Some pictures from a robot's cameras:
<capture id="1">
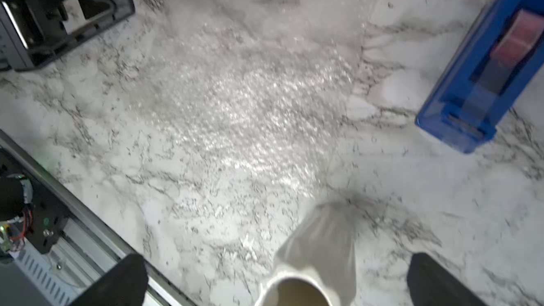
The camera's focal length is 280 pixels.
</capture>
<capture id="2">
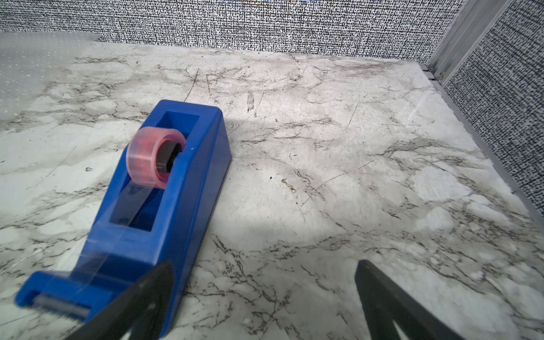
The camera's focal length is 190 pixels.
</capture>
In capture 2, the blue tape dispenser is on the left.
